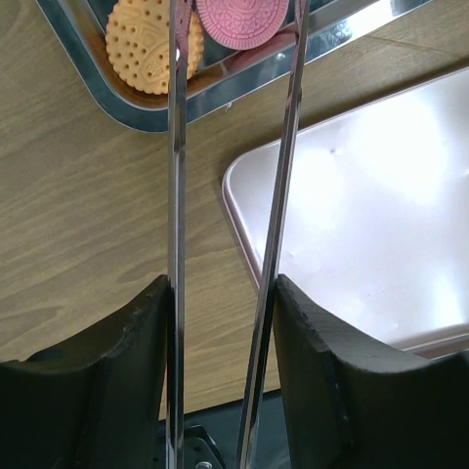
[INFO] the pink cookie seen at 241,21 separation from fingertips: 12.9 cm
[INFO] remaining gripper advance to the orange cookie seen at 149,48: 11.1 cm
